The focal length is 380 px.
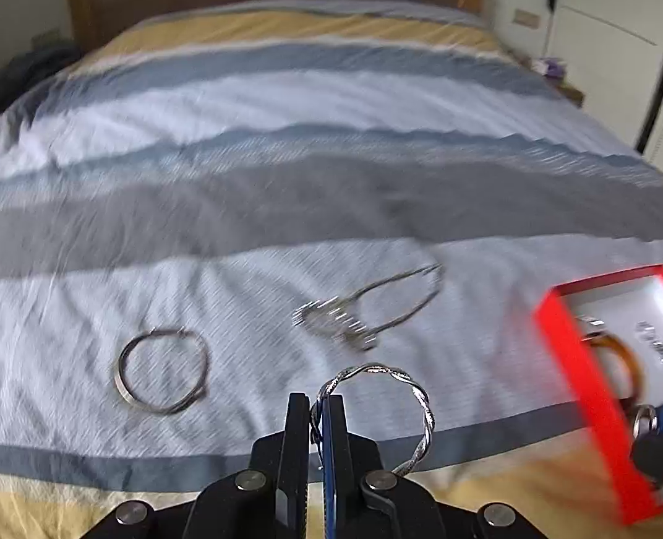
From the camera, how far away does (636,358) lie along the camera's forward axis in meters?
0.269

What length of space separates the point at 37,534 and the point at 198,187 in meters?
0.376

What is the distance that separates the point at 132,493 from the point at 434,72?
977 millimetres

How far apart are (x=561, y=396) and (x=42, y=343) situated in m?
0.424

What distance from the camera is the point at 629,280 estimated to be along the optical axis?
30.6cm

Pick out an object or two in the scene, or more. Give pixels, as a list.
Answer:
- plain silver bangle [162, 378]
- tangled silver chain necklace [367, 313]
- twisted silver wire bangle [422, 401]

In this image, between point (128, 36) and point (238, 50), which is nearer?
point (238, 50)

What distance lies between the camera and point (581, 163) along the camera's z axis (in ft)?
1.768

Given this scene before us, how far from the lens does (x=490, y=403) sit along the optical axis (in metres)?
0.237

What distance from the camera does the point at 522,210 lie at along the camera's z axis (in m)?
0.411

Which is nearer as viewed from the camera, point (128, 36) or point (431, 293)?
point (431, 293)

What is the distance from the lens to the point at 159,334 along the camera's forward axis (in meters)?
0.266

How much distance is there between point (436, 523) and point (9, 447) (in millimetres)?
293

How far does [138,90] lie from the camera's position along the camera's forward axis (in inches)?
28.78

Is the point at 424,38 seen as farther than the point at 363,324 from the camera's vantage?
Yes

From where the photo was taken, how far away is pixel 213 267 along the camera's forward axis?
1.041ft

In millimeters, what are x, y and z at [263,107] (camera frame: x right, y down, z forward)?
(-109, -270, 584)

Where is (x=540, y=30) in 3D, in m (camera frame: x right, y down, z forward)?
(1.132, -1.325, 1.539)
